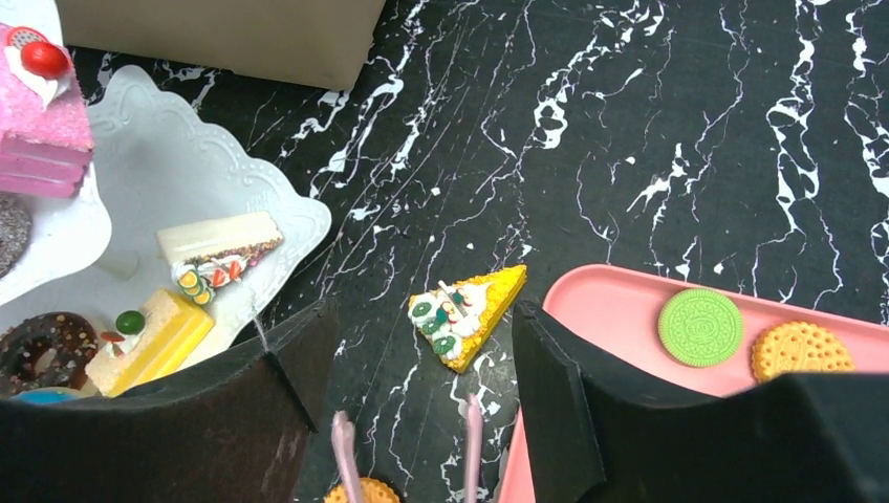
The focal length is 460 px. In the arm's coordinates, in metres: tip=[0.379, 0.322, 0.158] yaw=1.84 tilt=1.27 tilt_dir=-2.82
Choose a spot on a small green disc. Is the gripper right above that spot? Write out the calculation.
Small green disc: at (698, 324)
Spot straight below the gripper: (460, 363)
Gap right in the image ~ 0.134 m
Gap up in the image ~ 0.019 m
Image right, in the arm's axes = (cos(yaw), sin(yaw)) = (cos(1.84), sin(1.84)) = (-0.266, 0.964)
Image up, in the arm's axes = (-sin(yaw), cos(yaw)) = (-0.964, -0.266)
Move = gap right * image right + gap up * image up = 0.134 * (-0.266, 0.964) + 0.019 * (-0.964, -0.266) = (-0.054, 0.124) m
Target = tip + move = (0.379, 0.322) + (-0.054, 0.124) = (0.325, 0.446) m
Length of the move = sqrt((-0.054)**2 + 0.124**2) = 0.135 m
Lined up (within 0.02 m)? 0.135 >= 0.02, so no
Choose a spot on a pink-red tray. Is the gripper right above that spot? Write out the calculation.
Pink-red tray: at (606, 299)
Spot straight below the gripper: (460, 363)
Gap right in the image ~ 0.088 m
Gap up in the image ~ 0.040 m
Image right, in the arm's axes = (cos(yaw), sin(yaw)) = (cos(1.84), sin(1.84)) = (-0.266, 0.964)
Image up, in the arm's axes = (-sin(yaw), cos(yaw)) = (-0.964, -0.266)
Move = gap right * image right + gap up * image up = 0.088 * (-0.266, 0.964) + 0.040 * (-0.964, -0.266) = (-0.062, 0.074) m
Target = tip + move = (0.379, 0.322) + (-0.062, 0.074) = (0.317, 0.396) m
Length of the move = sqrt((-0.062)**2 + 0.074**2) = 0.097 m
Lined up (within 0.02 m)? 0.097 >= 0.02, so no
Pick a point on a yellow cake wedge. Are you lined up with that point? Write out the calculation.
Yellow cake wedge: at (455, 313)
Spot straight below the gripper: (460, 363)
Gap right in the image ~ -0.001 m
Gap up in the image ~ 0.025 m
Image right, in the arm's axes = (cos(yaw), sin(yaw)) = (cos(1.84), sin(1.84)) = (-0.266, 0.964)
Image up, in the arm's axes = (-sin(yaw), cos(yaw)) = (-0.964, -0.266)
Move = gap right * image right + gap up * image up = -0.001 * (-0.266, 0.964) + 0.025 * (-0.964, -0.266) = (-0.024, -0.008) m
Target = tip + move = (0.379, 0.322) + (-0.024, -0.008) = (0.355, 0.314) m
Length of the move = sqrt((-0.024)**2 + (-0.008)**2) = 0.025 m
Lined up (within 0.02 m)? 0.025 >= 0.02, so no
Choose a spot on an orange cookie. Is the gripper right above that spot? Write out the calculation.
Orange cookie: at (798, 348)
Spot straight below the gripper: (460, 363)
Gap right in the image ~ 0.184 m
Gap up in the image ~ 0.004 m
Image right, in the arm's axes = (cos(yaw), sin(yaw)) = (cos(1.84), sin(1.84)) = (-0.266, 0.964)
Image up, in the arm's axes = (-sin(yaw), cos(yaw)) = (-0.964, -0.266)
Move = gap right * image right + gap up * image up = 0.184 * (-0.266, 0.964) + 0.004 * (-0.964, -0.266) = (-0.053, 0.176) m
Target = tip + move = (0.379, 0.322) + (-0.053, 0.176) = (0.326, 0.498) m
Length of the move = sqrt((-0.053)**2 + 0.176**2) = 0.184 m
Lined up (within 0.02 m)? 0.184 >= 0.02, so no
